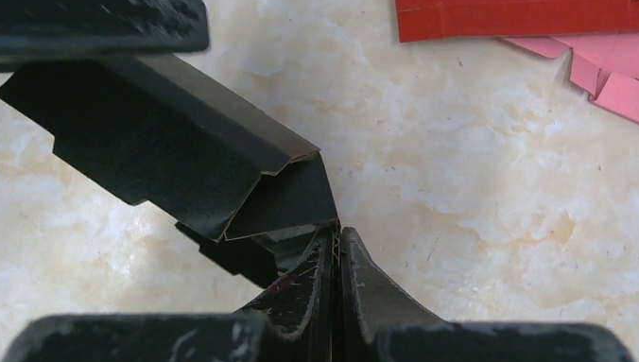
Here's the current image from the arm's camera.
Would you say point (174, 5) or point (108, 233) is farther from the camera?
point (108, 233)
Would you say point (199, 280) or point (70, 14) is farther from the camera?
point (199, 280)
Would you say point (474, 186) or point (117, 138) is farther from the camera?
point (474, 186)
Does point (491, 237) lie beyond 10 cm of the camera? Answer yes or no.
yes
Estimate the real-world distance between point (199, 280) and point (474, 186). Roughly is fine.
about 18 cm
